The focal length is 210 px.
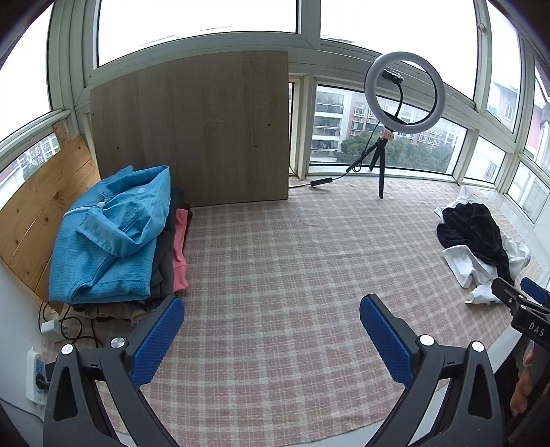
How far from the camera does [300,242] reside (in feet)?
1.52

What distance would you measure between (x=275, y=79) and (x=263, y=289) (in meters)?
0.47

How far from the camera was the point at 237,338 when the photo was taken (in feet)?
0.98

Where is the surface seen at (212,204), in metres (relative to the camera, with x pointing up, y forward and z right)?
(0.053, 0.560, -0.169)

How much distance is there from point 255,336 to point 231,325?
4.4cm

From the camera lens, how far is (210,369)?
0.836 ft

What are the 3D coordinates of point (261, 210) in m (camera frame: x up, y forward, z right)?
(0.034, 0.549, -0.035)

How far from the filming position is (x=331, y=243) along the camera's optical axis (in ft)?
1.53

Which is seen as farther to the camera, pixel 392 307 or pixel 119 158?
pixel 119 158

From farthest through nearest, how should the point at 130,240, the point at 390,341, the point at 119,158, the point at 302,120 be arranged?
the point at 302,120, the point at 119,158, the point at 130,240, the point at 390,341

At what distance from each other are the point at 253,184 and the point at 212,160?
0.410 ft

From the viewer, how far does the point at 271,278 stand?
392mm

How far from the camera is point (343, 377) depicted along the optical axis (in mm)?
249

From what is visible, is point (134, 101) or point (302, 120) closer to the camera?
point (134, 101)

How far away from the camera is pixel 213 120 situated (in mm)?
460

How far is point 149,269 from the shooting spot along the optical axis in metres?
0.25

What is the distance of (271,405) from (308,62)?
2.364 feet

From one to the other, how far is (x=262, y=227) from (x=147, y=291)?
1.022 feet

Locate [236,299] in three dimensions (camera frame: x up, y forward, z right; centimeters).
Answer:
(-13.3, 35.4, -6.7)

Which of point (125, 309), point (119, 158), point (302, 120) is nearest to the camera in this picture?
point (125, 309)

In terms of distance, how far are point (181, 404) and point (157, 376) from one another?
6.1 cm

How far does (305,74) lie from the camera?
1.523ft

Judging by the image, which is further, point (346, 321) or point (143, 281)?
point (346, 321)
